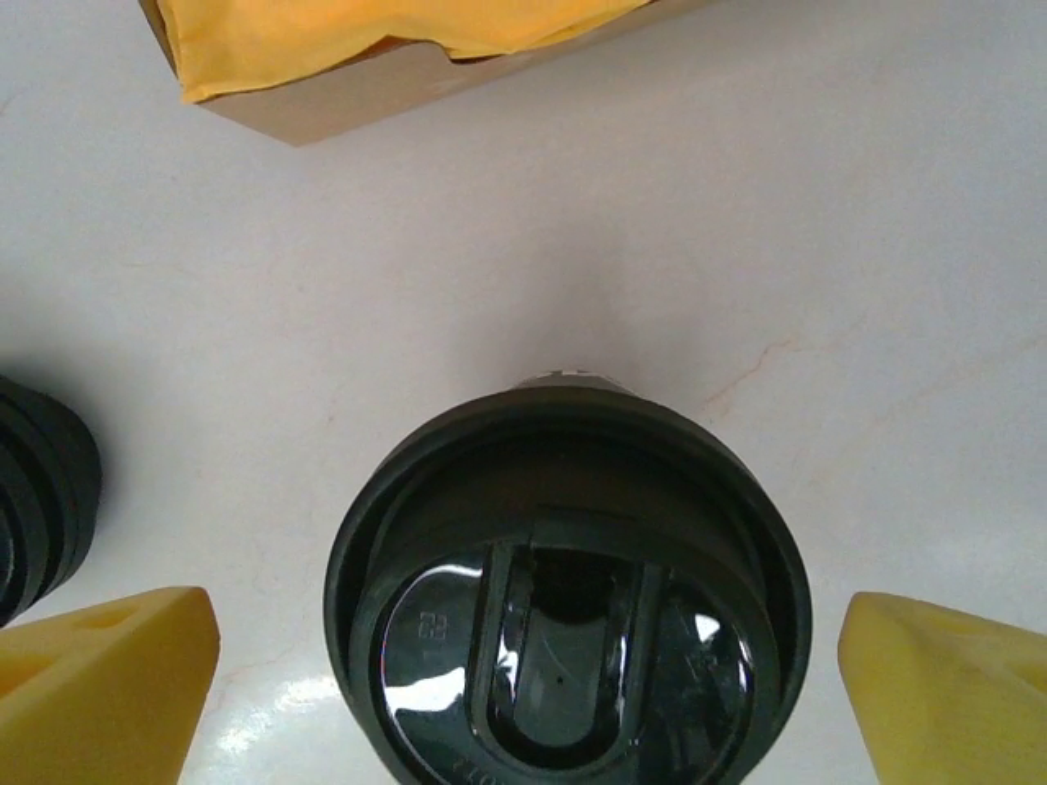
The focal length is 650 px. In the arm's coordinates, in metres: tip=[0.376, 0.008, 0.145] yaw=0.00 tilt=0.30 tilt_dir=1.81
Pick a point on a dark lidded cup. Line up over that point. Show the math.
Dark lidded cup: at (565, 630)
Spot straight below the gripper: (530, 613)
Error right in the picture ~ 0.005 m
Error up in the picture ~ -0.002 m
Picture right, in the arm's axes = (cos(yaw), sin(yaw)) = (cos(0.00), sin(0.00)) = (1.000, 0.000)
Picture up, in the arm's axes = (-sin(yaw), cos(yaw)) = (0.000, 1.000)
Move = error right * picture right + error up * picture up = 0.005 * (1.000, 0.000) + (-0.002) * (0.000, 1.000) = (0.005, -0.002) m
Goal = tip + move = (0.376, 0.008) + (0.005, -0.002) = (0.381, 0.006) m
Length of the move = sqrt(0.005**2 + (-0.002)**2) = 0.005 m
Lined up before moving (within 0.02 m)? 0.005 < 0.02, so yes
